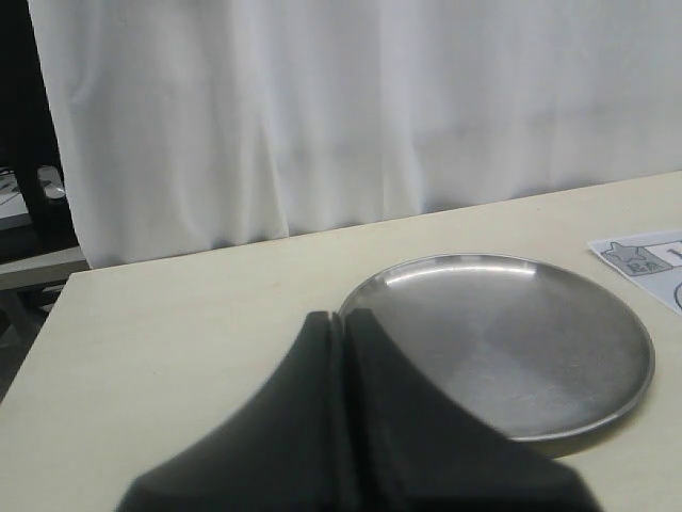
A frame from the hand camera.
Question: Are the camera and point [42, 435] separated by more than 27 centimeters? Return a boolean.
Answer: True

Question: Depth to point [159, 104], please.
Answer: ~59.6 centimeters

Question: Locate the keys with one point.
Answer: No keys in view, so I can't say.

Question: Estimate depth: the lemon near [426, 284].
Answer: I don't see a lemon.

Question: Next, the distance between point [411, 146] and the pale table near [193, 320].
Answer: ~35.2 centimeters

